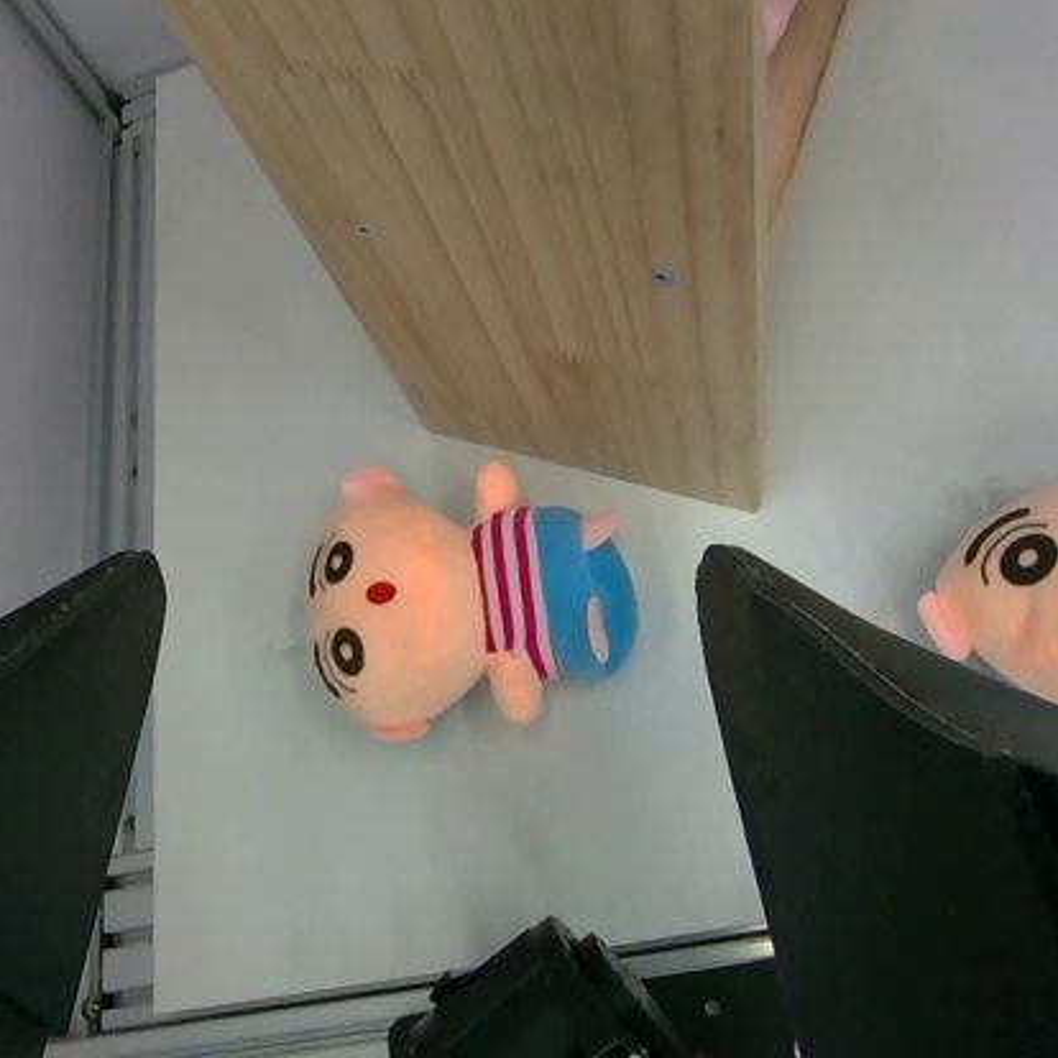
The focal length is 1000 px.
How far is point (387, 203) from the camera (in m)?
0.40
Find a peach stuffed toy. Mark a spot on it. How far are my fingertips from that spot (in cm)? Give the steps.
Where the fingertips would meet: at (425, 575), depth ~ 14.9 cm
Peach stuffed toy: at (433, 604), depth ~ 47.5 cm
Forward = object depth - fingertip depth = 47.5 - 14.9 = 32.6 cm
Right of the fingertips ~ 0.6 cm
Down from the fingertips ~ 5.6 cm
Straight-line distance = sqrt(forward**2 + right**2 + down**2) = sqrt(32.6**2 + 0.6**2 + 5.6**2) = 33.1 cm
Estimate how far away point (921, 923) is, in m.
0.08
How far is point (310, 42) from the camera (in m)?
0.33
